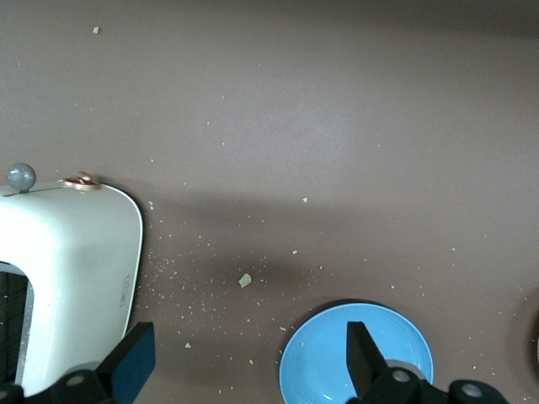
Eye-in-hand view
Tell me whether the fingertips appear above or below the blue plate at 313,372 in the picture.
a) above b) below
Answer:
a)
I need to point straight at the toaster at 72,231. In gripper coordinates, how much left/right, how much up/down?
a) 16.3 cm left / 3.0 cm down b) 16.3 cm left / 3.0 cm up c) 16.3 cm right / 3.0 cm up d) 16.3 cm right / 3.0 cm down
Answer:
b)
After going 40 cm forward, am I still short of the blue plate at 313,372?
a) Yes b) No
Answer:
b)
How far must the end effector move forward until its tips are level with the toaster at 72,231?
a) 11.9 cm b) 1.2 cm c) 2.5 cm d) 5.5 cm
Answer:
a)
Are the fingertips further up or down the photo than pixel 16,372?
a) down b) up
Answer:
b)
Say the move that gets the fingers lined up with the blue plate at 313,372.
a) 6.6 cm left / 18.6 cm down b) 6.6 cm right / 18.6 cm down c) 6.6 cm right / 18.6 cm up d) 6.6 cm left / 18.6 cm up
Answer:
b)
